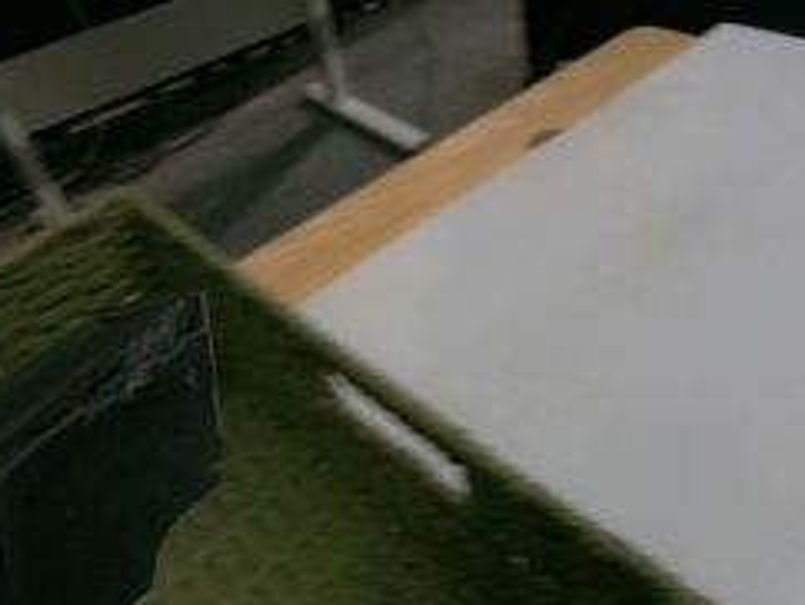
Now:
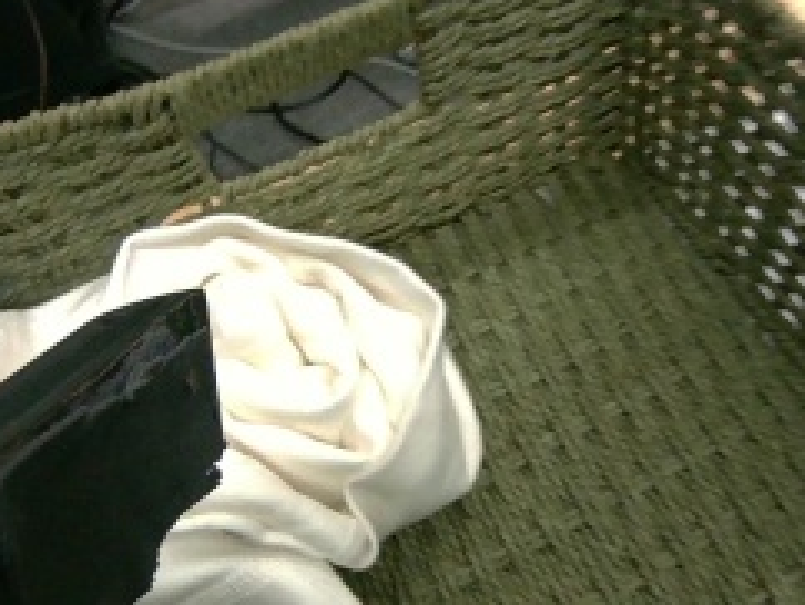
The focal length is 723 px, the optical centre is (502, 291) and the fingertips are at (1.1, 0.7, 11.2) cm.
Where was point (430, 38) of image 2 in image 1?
out of view
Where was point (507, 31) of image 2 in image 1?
[55, 300]
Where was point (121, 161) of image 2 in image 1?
out of view
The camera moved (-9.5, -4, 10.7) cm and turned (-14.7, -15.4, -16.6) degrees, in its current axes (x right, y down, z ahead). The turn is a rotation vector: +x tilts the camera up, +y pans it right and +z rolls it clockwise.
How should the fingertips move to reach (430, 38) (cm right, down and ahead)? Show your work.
Same point in image 1: out of view, so can't triangulate
Depth ≈ 23.6 cm
Right of the camera = (x - centre x) · depth / focal length = (430 - 502) · 23.6 / 723 = -2.4 cm
Down from the camera = (y - centre y) · depth / focal length = (38 - 291) · 23.6 / 723 = -8.3 cm
Offset = (right, down, depth) - fingertips = (-2.4, -8.3, 23.6) - (1.1, 0.7, 11.2) = (-3.5, -9.0, 12.4) cm
Would the fingertips close on that exact spot? no
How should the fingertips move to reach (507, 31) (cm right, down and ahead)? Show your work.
Same point in image 1: (55, 300)
Lens distortion: small
With the camera's turn undone = (55, 300) rotated by (14.7, 15.4, 16.6) degrees = (314, 28)
Parallax in x = 314 - 507 = -193 px
Pixels from centre = 314 - 502 = -188 px
Depth = (focal length · move right - pixels from centre · move ahead) / parallax = (723 · (-9.5) - (-188) · 10.7) / (-193) = (-6868.5 - (-2011.6)) / (-193) = -4856.9 / (-193) = 25.2 cm
Right of the camera = (x - centre x) · depth / focal length = (507 - 502) · 25.2 / 723 = 0.2 cm
Down from the camera = (y - centre y) · depth / focal length = (31 - 291) · 25.2 / 723 = -9.1 cm
Offset = (right, down, depth) - fingertips = (0.2, -9.1, 25.2) - (1.1, 0.7, 11.2) = (-0.9, -9.8, 14.0) cm
Would the fingertips close on that exact spot? no
